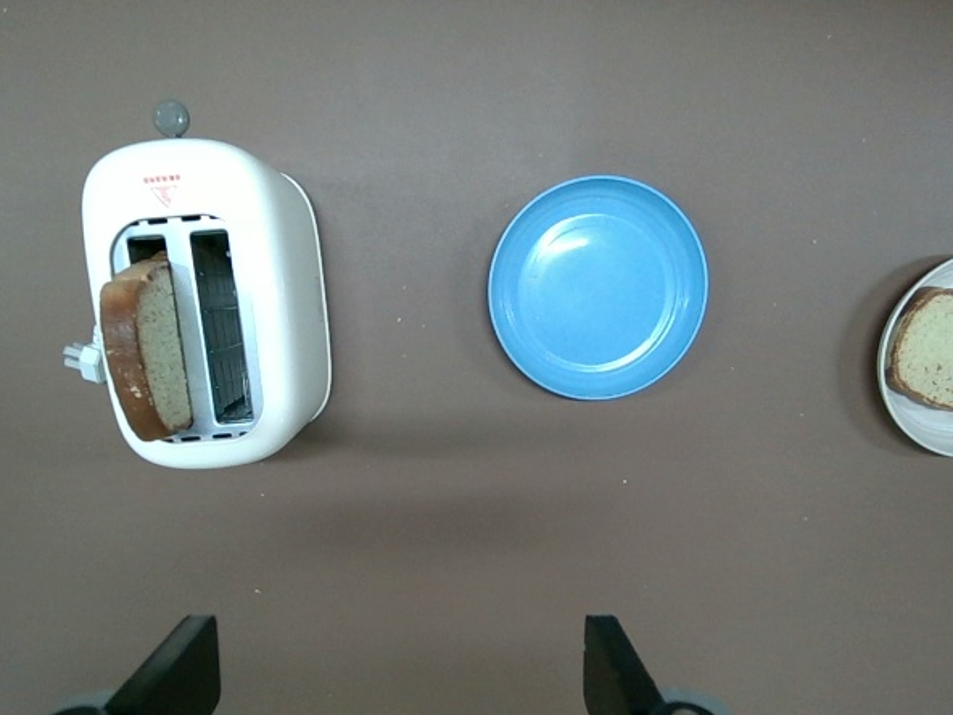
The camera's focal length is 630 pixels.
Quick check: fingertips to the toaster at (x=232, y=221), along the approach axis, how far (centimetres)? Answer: about 25.5 cm
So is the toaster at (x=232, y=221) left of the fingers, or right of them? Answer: left
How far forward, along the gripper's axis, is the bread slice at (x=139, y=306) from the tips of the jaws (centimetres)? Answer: about 19.8 cm
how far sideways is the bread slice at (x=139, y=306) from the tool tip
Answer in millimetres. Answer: left 163 mm
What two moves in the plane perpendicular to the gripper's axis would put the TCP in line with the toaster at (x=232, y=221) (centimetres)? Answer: left 12.7 cm, then up 15.3 cm
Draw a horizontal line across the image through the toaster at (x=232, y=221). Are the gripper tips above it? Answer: no
